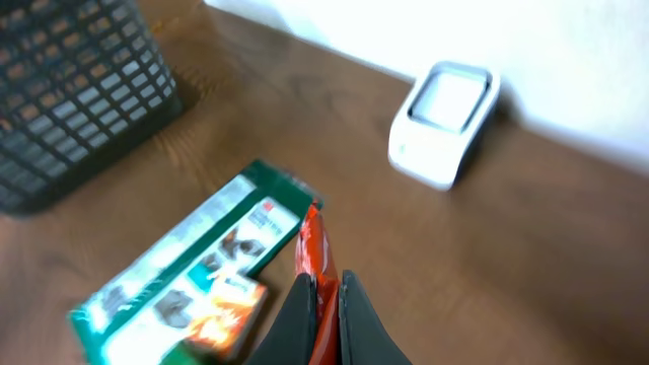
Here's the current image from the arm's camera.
Q1. In terms of distance from the camera, does the spot at x=203, y=21 exceed the spot at x=161, y=221?
A1. Yes

Q2. The spot at x=141, y=178: more than 0.2 metres from the lens or not?
A2. Yes

Q3. What depth does the camera see the spot at x=53, y=52 at (metres)? Tell me briefly.
A3. About 0.412 metres.

Q4. the spot at x=378, y=221 further from lens than the spot at x=90, y=66
A4. No

